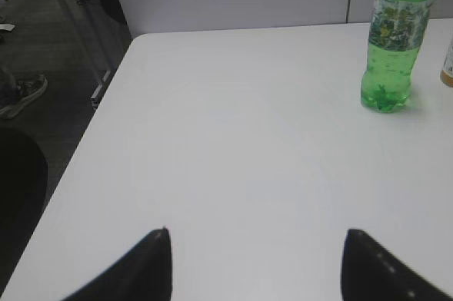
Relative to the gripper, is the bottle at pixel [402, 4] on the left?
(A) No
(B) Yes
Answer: A
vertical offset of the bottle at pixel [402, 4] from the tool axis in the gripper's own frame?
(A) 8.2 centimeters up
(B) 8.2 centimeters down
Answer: A
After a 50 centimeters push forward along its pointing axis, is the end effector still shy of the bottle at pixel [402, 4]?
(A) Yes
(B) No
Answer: B
